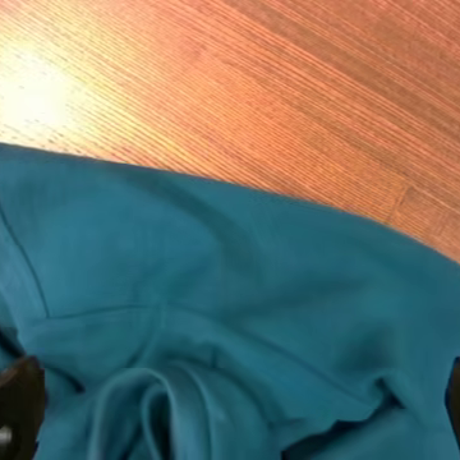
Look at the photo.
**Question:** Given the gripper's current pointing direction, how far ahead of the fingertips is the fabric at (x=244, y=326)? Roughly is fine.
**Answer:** about 13 centimeters

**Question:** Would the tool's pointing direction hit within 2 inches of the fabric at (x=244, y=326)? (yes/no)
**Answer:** no

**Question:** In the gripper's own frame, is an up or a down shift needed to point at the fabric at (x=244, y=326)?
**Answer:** down

